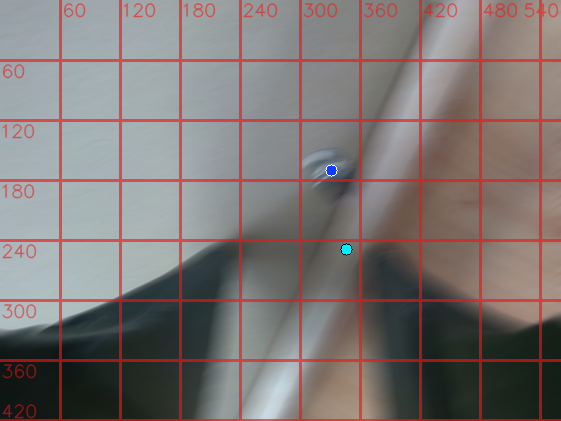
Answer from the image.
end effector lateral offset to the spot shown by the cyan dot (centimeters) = 2 to the right
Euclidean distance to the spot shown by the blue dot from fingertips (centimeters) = 4
